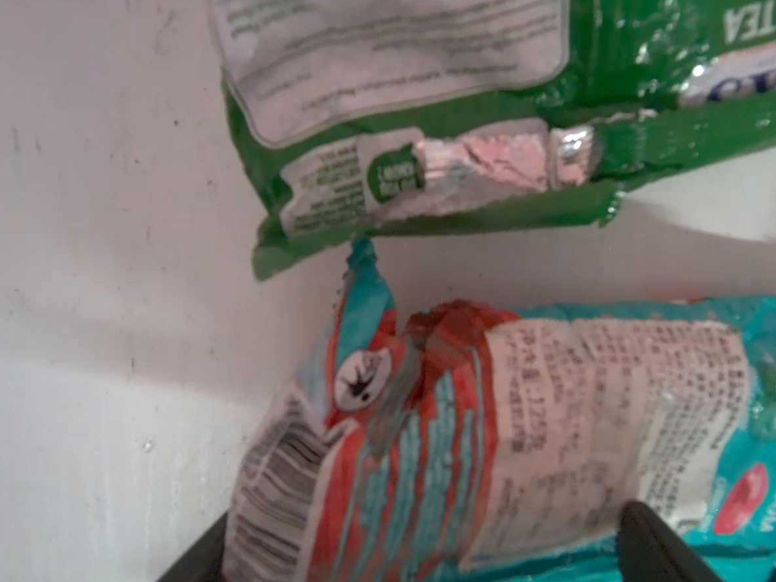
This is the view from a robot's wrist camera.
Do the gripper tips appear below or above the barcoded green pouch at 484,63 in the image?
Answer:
below
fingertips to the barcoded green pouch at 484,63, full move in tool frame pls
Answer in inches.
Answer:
right by 0.4 in, up by 3.4 in, forward by 0.8 in
